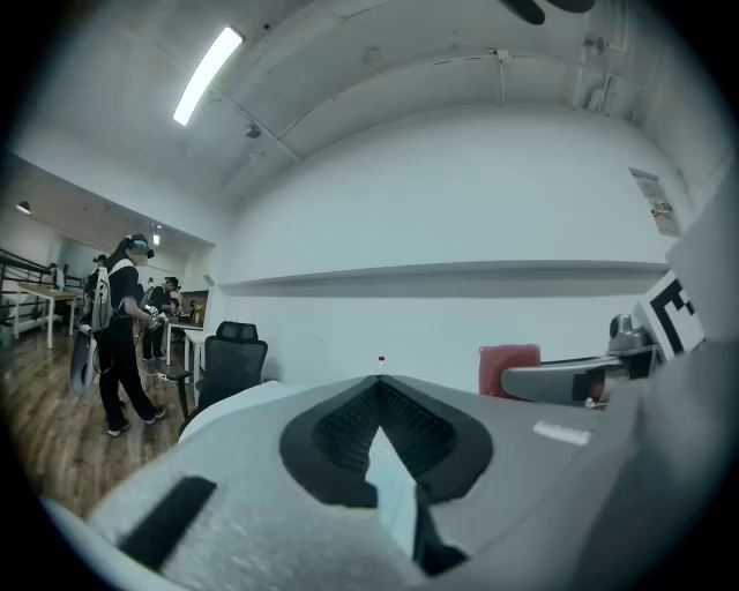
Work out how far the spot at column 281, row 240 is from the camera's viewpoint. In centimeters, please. 159.3 cm.
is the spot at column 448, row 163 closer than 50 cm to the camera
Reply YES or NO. NO.
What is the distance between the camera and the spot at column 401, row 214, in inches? 41.5 in.
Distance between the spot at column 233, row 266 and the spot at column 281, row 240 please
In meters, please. 1.131 m.
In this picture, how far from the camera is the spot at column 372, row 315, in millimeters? 1176 mm.
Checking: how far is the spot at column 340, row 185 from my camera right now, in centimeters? 139.5 cm.
